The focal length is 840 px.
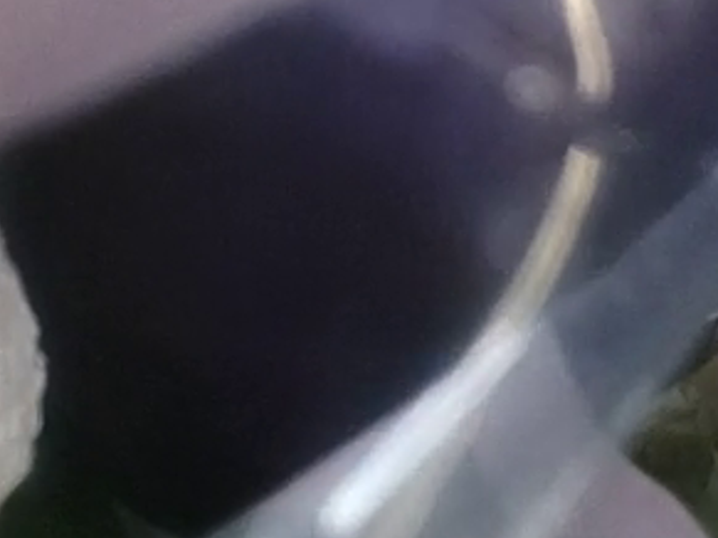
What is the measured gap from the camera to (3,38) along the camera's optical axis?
11.9 centimetres

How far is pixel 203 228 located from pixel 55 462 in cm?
4.3

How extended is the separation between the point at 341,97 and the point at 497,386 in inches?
2.13

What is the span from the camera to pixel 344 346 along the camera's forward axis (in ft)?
0.438

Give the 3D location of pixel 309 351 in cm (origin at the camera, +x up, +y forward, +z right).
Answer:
(-1.3, 13.2, -0.8)

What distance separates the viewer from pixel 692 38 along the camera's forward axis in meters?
0.157

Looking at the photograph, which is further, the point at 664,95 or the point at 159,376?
the point at 664,95

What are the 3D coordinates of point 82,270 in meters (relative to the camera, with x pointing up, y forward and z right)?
(0.000, 0.123, -0.042)

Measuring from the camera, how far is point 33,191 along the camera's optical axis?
121mm

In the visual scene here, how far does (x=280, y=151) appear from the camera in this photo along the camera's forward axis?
0.133 m

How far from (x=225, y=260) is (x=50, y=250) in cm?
2.7

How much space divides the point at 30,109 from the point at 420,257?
0.219ft

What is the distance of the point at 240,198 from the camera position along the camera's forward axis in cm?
13.0

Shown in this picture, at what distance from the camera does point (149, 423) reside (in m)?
0.125

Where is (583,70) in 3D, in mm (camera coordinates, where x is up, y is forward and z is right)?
(38, 152, 42)

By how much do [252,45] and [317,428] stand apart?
6.2 centimetres

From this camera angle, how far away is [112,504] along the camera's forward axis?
0.402 ft

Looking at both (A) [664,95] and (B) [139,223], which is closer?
(B) [139,223]

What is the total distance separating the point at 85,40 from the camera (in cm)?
12.4

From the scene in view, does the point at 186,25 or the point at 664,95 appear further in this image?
the point at 664,95

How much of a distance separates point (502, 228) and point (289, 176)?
38mm
